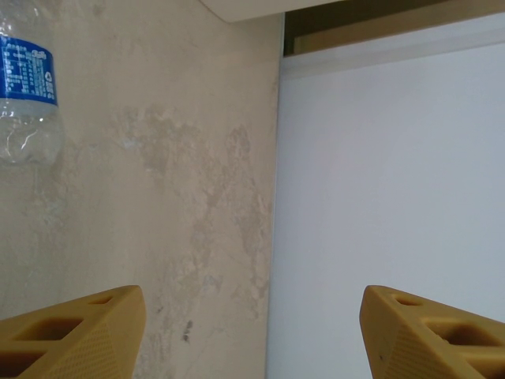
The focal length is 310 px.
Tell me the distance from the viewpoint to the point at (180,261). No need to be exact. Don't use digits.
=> Four hundred thirty-eight millimetres
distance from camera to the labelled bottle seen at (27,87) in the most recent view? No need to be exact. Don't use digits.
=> Two hundred sixteen millimetres
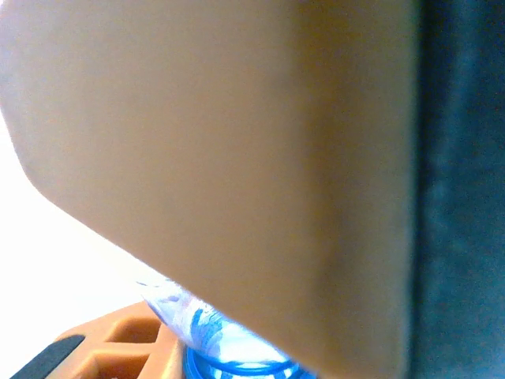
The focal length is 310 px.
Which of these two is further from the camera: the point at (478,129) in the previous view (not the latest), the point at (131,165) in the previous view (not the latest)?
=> The point at (478,129) in the previous view (not the latest)
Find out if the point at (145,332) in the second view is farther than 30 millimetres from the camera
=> Yes
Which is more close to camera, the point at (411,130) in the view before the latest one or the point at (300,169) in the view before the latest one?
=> The point at (411,130) in the view before the latest one
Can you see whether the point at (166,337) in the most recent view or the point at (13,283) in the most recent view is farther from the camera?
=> The point at (13,283) in the most recent view
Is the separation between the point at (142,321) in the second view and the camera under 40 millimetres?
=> No
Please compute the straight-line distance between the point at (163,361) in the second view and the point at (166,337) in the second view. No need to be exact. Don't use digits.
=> Nine millimetres
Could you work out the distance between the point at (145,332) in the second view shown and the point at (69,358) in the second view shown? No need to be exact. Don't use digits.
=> Eighteen millimetres
